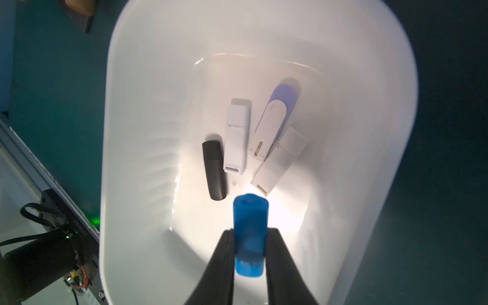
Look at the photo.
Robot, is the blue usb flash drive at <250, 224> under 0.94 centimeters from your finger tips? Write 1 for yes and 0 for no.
0
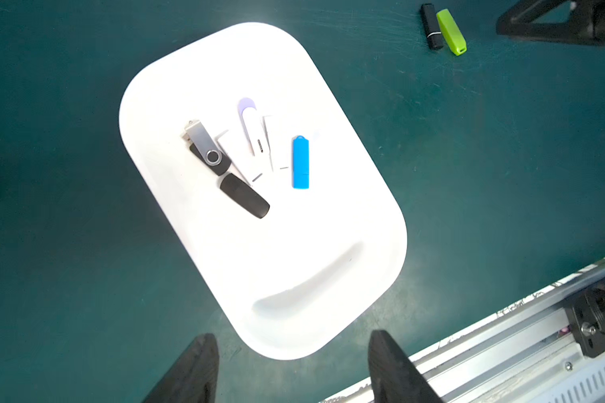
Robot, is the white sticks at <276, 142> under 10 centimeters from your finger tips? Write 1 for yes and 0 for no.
0
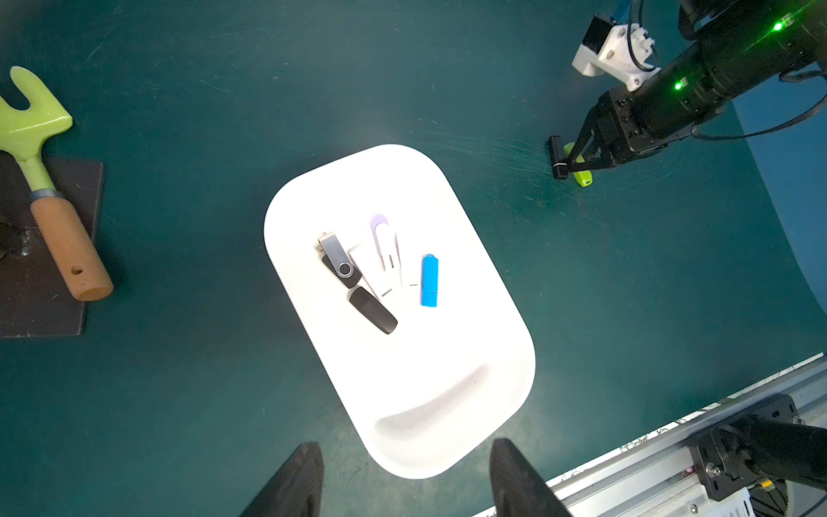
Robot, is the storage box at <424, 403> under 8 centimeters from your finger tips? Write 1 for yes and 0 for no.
0
